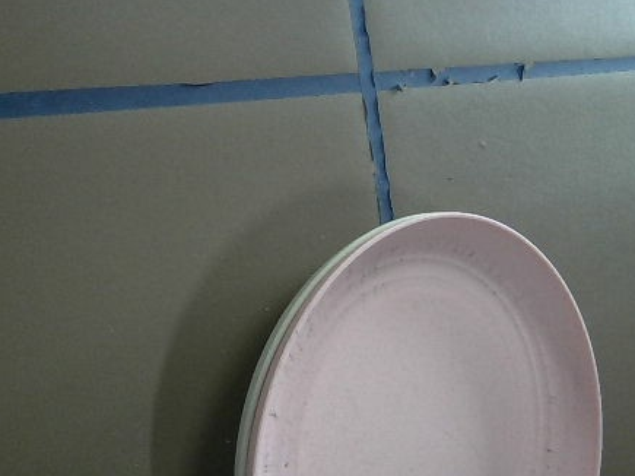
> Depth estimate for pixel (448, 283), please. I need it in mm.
Estimated at 354mm.
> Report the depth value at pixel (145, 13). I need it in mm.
About 281mm.
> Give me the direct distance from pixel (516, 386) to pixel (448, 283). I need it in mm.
It's about 78mm.
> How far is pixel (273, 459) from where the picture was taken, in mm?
295mm or so.
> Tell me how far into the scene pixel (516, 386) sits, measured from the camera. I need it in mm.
The depth is 385mm.
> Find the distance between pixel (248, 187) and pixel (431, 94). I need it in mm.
Estimated: 129mm.
